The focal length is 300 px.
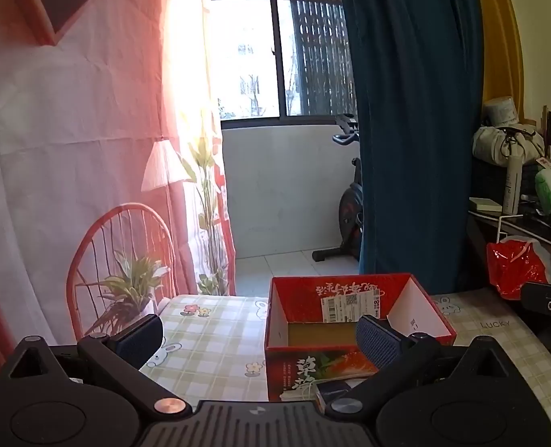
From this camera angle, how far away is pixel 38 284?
0.350m

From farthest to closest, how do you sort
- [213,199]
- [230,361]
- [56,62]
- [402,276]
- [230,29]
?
[230,29] > [213,199] > [402,276] > [230,361] > [56,62]

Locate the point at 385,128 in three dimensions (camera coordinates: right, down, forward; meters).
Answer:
(0.254, -0.221, 0.637)

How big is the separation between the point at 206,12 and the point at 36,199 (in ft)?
3.432

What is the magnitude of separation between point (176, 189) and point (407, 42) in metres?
0.713

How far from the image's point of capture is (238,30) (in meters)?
1.981

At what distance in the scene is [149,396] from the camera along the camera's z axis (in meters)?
0.058

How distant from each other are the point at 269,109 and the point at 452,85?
5.864ft

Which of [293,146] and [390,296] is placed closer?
[390,296]

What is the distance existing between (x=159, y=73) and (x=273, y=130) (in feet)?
4.927

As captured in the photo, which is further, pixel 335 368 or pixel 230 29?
pixel 230 29

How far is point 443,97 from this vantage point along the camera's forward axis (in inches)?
22.24

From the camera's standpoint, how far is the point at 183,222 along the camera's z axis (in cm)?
87.1

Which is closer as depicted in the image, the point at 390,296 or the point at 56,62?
the point at 56,62

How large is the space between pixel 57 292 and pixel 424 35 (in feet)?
2.907

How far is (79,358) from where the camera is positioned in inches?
2.91

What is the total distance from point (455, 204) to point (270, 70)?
1.913 meters

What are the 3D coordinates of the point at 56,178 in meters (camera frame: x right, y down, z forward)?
(-0.353, -0.080, 0.391)

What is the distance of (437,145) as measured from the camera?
0.607 metres

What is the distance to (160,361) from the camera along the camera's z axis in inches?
20.79

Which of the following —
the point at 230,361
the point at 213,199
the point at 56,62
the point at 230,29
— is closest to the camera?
the point at 56,62

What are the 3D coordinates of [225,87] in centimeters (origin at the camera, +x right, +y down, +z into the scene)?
(-35.9, -103.1, 209.3)

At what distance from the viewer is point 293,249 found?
2.375 meters
